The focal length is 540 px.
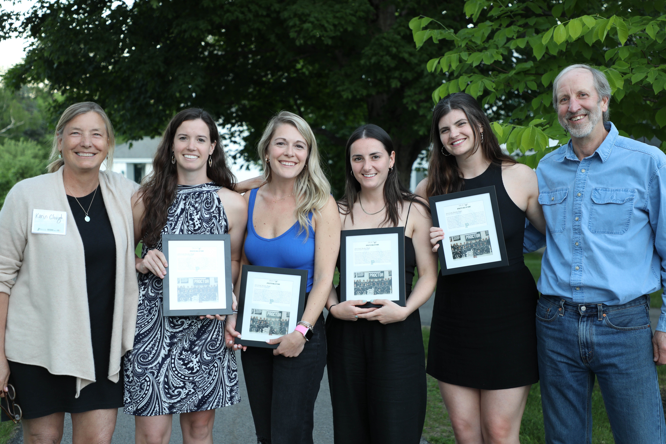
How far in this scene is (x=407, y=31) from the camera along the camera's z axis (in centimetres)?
1251

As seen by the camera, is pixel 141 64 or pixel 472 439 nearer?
pixel 472 439

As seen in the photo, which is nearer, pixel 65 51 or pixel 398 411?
pixel 398 411

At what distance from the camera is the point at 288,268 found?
10.4 feet

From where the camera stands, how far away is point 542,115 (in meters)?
4.55

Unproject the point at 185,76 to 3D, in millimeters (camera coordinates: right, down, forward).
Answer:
(-3415, -3377, 12617)

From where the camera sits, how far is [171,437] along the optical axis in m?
4.71

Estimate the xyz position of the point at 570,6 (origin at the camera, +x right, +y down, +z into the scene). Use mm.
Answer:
(2039, -1843, 4668)

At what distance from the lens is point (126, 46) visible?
1311 centimetres

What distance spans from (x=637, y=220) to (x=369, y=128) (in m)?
1.57

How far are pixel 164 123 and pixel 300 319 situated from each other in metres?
12.6

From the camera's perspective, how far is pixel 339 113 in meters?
17.7

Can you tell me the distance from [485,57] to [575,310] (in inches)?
99.0

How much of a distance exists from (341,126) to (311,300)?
15.9 meters

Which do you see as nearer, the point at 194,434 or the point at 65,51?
the point at 194,434

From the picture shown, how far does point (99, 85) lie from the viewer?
14.2 meters

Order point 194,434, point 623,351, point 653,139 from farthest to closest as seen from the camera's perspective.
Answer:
point 653,139 → point 194,434 → point 623,351

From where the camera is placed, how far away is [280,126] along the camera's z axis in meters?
3.28

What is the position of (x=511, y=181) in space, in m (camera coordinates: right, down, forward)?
(1.09, -0.24, 3.32)

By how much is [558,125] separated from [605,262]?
5.00 feet

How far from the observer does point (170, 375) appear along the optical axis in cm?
317

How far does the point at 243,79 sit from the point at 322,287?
43.6ft

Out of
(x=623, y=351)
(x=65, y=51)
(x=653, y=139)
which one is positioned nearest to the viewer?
(x=623, y=351)
